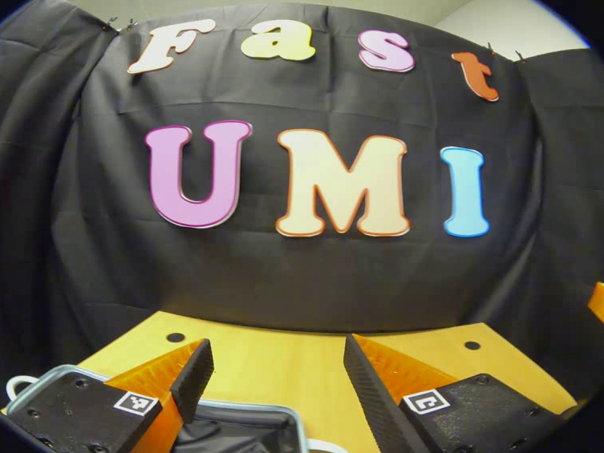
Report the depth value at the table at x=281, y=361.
52 cm
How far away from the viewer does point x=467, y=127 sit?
61 cm
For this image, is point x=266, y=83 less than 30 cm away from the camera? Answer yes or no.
No
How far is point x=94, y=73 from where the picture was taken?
53 cm
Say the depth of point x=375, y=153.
61 cm
